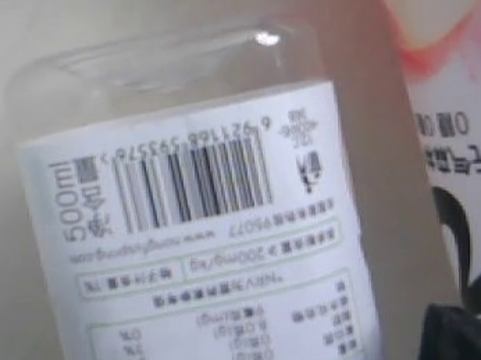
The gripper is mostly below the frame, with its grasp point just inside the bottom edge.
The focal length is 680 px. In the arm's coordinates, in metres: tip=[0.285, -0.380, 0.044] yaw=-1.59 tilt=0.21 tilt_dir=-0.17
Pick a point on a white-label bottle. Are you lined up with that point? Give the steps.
White-label bottle: pixel (227, 327)
Going straight down, the gripper lands at: (205, 351)
Error right in the picture ≈ 0.004 m
Error up in the picture ≈ 0.005 m
Picture right, in the arm's axes = (cos(yaw), sin(yaw)) = (cos(-1.59), sin(-1.59)) = (-0.019, -1.000)
Picture up, in the arm's axes = (-sin(yaw), cos(yaw)) = (1.000, -0.019)
Move = error right * picture right + error up * picture up = 0.004 * (-0.019, -1.000) + 0.005 * (1.000, -0.019) = (0.005, -0.004) m
Target = tip + move = (0.285, -0.380) + (0.005, -0.004) = (0.290, -0.384) m
Distance to move = sqrt(0.005^2 + (-0.004)^2) = 0.006 m
Lined up (within 0.02 m)? 0.006 < 0.02, so yes
